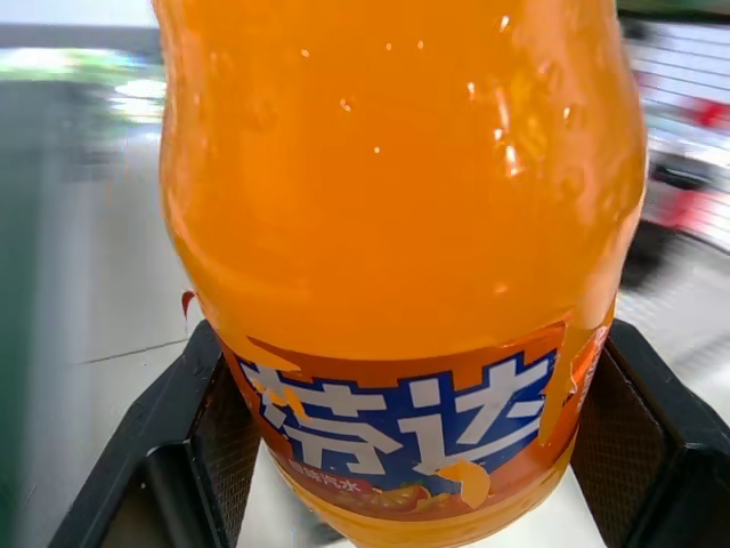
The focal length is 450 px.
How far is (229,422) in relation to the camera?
7.0 cm

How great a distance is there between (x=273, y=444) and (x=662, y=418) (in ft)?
0.180

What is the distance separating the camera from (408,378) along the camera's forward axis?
53mm

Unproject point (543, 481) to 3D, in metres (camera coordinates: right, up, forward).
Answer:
(0.029, -0.033, 0.071)

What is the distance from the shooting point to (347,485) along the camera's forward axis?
2.55 inches

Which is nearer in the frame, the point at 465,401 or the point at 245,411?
the point at 465,401

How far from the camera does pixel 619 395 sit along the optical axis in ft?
0.221

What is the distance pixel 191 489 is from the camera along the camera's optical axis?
6.2 cm

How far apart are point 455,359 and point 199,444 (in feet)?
0.120

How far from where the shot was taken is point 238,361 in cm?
6.0

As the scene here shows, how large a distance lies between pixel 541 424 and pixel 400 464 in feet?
0.066

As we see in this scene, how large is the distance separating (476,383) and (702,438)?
31 millimetres

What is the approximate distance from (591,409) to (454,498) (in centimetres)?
2.9

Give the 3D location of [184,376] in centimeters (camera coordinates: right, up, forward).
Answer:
(-2.7, -1.5, 6.7)

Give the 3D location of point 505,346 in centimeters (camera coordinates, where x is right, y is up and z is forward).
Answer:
(1.6, -0.8, 5.2)

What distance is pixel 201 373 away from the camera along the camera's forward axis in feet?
0.221

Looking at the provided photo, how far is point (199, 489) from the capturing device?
6.2 cm

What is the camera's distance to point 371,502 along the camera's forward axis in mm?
66
